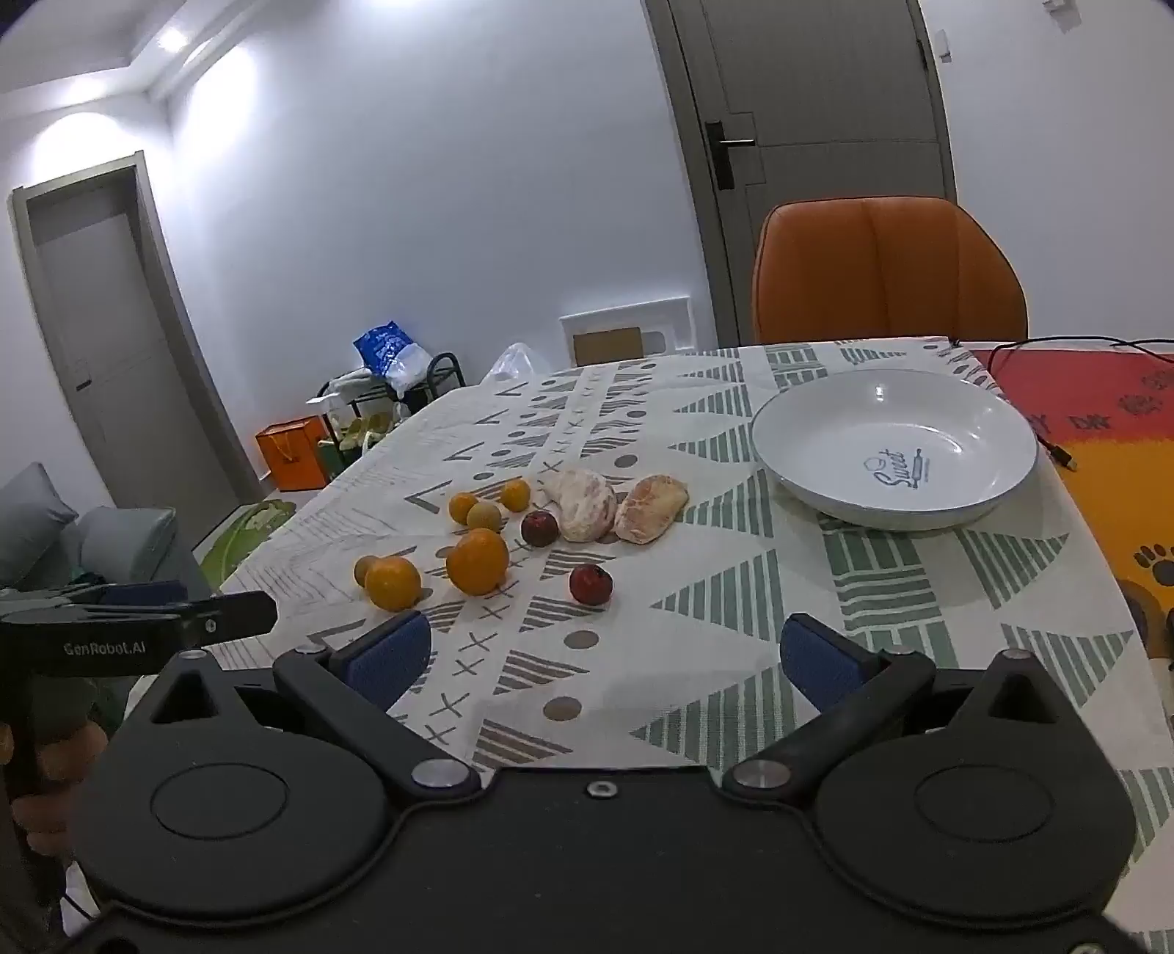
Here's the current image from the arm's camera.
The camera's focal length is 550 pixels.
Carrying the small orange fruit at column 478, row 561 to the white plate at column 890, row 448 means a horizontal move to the right in the frame.
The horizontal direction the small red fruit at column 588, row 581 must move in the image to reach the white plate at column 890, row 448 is right.
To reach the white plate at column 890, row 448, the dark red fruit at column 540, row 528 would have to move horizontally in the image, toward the right.
